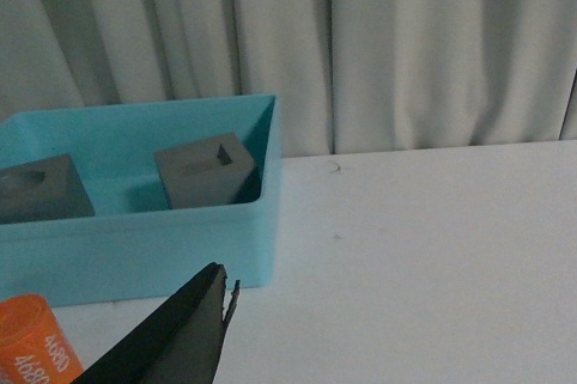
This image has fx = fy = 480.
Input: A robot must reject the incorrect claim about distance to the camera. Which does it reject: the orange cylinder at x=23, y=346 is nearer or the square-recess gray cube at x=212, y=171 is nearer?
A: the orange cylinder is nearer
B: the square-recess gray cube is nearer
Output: B
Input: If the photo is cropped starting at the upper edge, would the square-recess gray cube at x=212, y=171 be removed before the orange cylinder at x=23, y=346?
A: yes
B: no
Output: A
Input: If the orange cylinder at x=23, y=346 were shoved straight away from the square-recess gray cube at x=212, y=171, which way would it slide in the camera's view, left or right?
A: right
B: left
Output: B
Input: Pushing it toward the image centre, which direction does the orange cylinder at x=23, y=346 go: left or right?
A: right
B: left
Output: A
